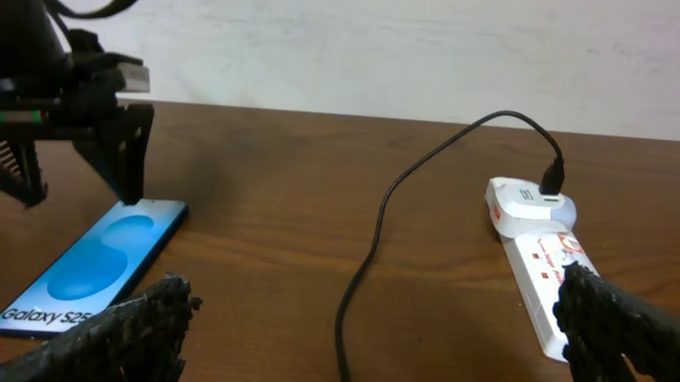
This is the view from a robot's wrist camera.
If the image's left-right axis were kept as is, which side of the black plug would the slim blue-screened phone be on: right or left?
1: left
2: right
1
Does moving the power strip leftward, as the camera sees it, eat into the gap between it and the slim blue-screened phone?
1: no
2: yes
2
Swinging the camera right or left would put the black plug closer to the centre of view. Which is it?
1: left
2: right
2
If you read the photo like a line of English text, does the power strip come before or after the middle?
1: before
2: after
2
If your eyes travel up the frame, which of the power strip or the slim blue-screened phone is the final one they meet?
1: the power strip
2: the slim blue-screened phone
1
